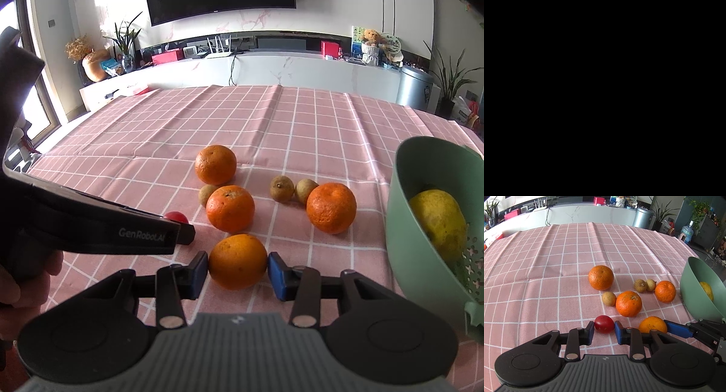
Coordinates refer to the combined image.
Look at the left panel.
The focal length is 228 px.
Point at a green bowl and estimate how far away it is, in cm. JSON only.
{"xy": [402, 211], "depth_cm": 11.3}
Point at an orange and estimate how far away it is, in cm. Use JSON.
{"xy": [238, 261], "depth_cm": 13.4}
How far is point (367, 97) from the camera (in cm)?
43.1
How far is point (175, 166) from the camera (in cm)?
28.6
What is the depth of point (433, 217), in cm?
10.2
